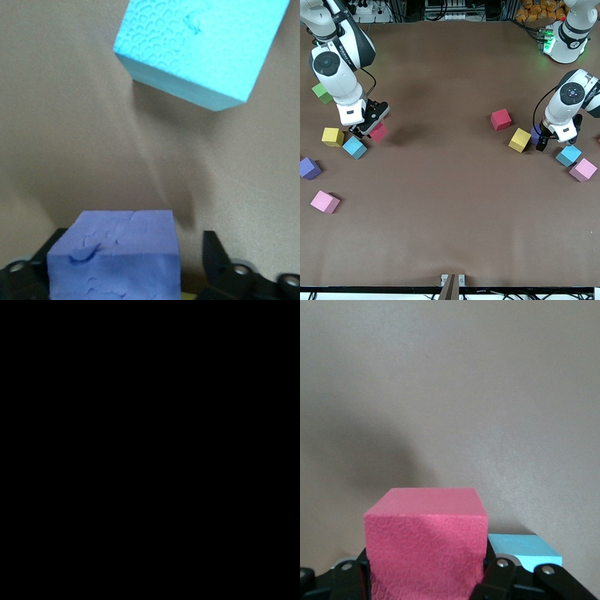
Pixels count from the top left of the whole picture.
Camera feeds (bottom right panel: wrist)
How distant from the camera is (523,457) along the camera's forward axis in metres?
0.29

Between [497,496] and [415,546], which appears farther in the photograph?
[497,496]

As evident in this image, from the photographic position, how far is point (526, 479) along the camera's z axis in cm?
28.7

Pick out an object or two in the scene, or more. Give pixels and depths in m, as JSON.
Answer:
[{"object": "red block", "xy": [427, 537], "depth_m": 0.112}]

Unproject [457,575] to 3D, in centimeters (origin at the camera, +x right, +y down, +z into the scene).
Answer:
(0.4, 5.9, 11.4)

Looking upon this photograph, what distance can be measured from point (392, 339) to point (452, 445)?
5.54 inches

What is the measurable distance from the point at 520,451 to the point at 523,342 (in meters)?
0.13

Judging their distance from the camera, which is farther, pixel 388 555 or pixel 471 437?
pixel 471 437

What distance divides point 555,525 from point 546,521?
1.3 centimetres

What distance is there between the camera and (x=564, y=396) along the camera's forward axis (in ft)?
0.94

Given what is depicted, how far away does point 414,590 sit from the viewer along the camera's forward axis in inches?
4.50

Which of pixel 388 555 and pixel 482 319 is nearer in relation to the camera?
pixel 388 555

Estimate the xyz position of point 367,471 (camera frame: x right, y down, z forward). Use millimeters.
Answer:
(-95, 26, 278)

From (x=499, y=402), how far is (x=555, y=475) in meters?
0.11

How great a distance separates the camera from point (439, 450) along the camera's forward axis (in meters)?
0.28

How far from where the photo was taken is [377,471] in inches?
10.96

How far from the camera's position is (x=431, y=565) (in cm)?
11.3

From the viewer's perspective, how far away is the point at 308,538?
0.902 feet
